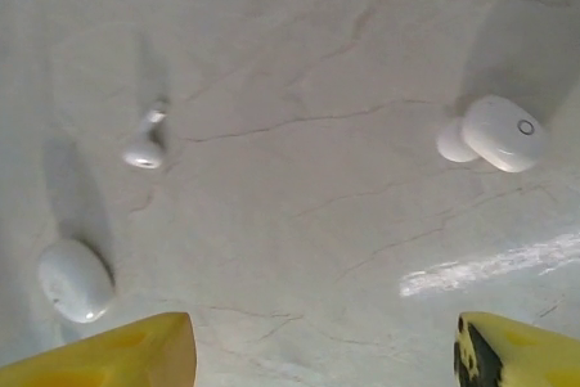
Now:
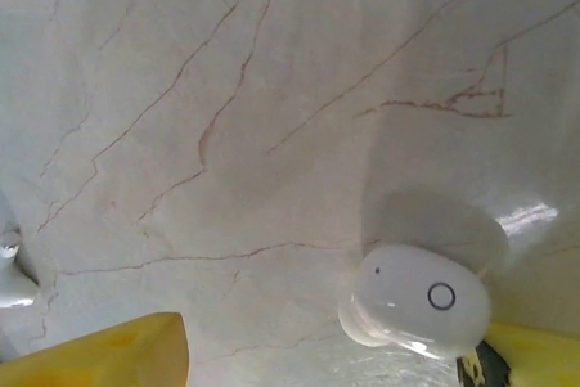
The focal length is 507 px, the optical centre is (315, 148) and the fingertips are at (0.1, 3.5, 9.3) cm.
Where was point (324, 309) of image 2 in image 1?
[419, 155]
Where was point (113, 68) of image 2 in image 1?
out of view
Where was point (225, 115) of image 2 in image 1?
[383, 2]
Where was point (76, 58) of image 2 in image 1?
out of view
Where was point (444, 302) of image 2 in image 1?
[528, 130]
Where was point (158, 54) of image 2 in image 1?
out of view
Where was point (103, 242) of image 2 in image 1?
[244, 108]
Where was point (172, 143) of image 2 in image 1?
[336, 23]
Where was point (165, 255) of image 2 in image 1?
[297, 116]
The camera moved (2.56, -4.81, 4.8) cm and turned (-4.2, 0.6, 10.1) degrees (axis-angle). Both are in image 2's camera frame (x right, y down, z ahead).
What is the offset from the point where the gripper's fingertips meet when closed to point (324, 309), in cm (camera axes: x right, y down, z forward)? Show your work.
Same point in image 1: (419, 155)
Lens distortion: small
Without the rotation = (419, 155) rotated by (4.2, -0.6, -10.1) degrees = (410, 100)
Shift in y = 100 - 309 = -209 px
Pixels from centre = 100 - 148 = -48 px
Depth = (focal length × move down - pixels from centre × move ahead) / shift = (507 × (-4.81) - (-48) × 4.8) / (-209) = (-2438.67 - (-230.4)) / (-209) = -2208.27 / (-209) = 10.6 cm
Right of the camera = (x - centre x) × depth / focal length = (324 - 315) × 10.6 / 507 = 0.2 cm
Down from the camera = (y - centre y) × depth / focal length = (309 - 148) × 10.6 / 507 = 3.4 cm
Offset = (right, down, depth) - fingertips = (0.2, 3.4, 10.6) - (0.1, 3.5, 9.3) = (0.1, -0.1, 1.3) cm
Between the fingers? maybe
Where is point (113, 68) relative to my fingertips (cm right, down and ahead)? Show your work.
Same point in image 1: out of view, so can't triangulate
Depth ≈ 9.8 cm
Right of the camera = (x - centre x) × depth / focal length = (113 - 315) × 9.8 / 507 = -3.9 cm
Down from the camera = (y - centre y) × depth / focal length = (68 - 148) × 9.8 / 507 = -1.5 cm
Offset = (right, down, depth) - fingertips = (-3.9, -1.5, 9.8) - (0.1, 3.5, 9.3) = (-4.0, -5.0, 0.5) cm
Between the fingers? no
